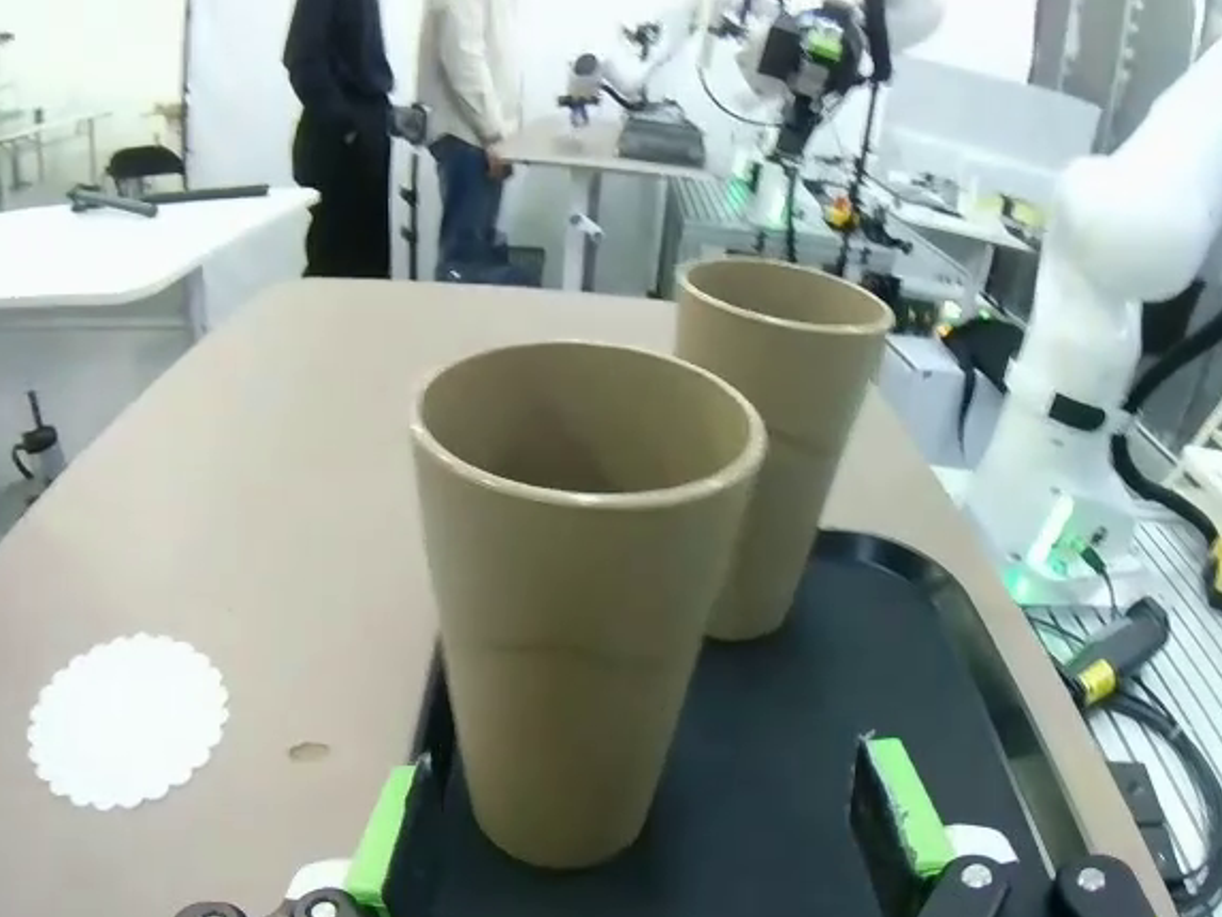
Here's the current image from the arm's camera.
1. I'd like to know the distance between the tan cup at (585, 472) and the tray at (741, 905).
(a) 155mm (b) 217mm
a
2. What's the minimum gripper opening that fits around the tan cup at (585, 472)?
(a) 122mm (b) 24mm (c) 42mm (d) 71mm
d
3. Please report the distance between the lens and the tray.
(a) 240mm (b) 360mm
a
